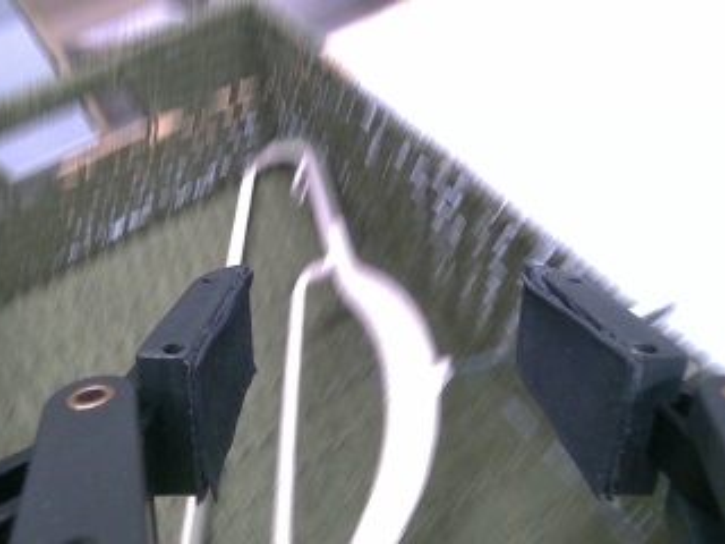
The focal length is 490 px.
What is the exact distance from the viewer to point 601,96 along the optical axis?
38.7 centimetres

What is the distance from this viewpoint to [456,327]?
259mm

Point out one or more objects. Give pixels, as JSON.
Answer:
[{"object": "white hanger", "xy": [388, 341]}]

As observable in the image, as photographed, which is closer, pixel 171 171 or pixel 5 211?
pixel 5 211

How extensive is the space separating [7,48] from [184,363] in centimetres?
137.5

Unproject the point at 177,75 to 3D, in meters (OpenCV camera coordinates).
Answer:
(-0.110, -0.117, 0.286)

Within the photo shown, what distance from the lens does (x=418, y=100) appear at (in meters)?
0.406

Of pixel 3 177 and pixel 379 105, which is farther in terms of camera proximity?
pixel 3 177

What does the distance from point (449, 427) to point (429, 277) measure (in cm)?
7.5

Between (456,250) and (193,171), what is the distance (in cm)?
20.5

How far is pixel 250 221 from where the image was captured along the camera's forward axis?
1.086 feet

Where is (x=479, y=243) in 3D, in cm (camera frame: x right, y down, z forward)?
(4.6, -1.1, 19.7)

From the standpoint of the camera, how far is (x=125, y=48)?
10.40 inches

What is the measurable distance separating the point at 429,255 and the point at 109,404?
0.192 meters

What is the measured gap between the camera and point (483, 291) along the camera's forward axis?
8.45 inches

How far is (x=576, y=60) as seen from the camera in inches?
16.50

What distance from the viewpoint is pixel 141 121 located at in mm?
291

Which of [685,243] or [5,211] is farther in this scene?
[685,243]
